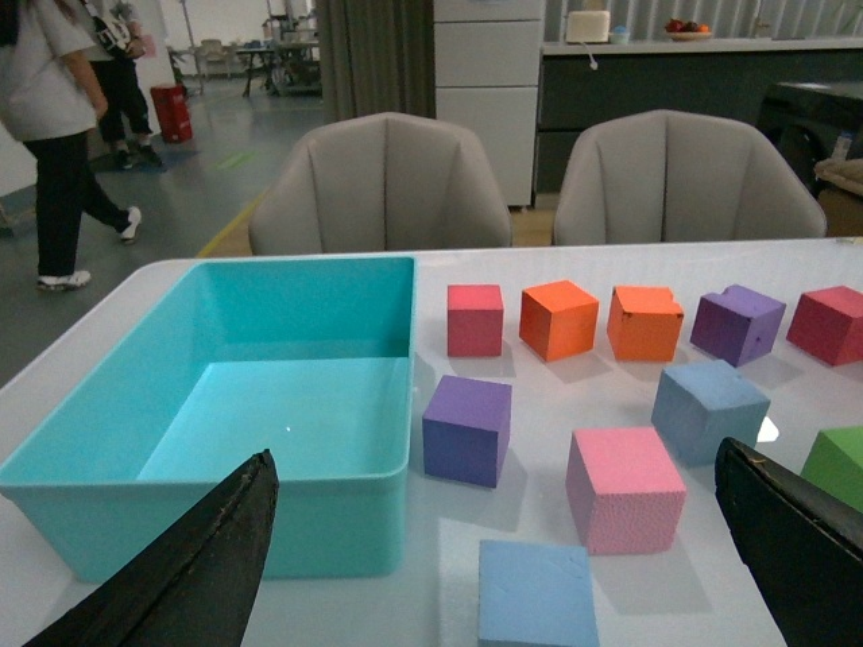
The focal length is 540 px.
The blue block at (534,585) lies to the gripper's right.
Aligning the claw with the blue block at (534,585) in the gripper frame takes 5 centimeters to the right and 19 centimeters down.
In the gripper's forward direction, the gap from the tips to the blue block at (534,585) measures 10 centimeters.
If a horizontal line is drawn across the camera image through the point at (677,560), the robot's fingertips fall above it.
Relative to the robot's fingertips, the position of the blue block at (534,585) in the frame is lower.
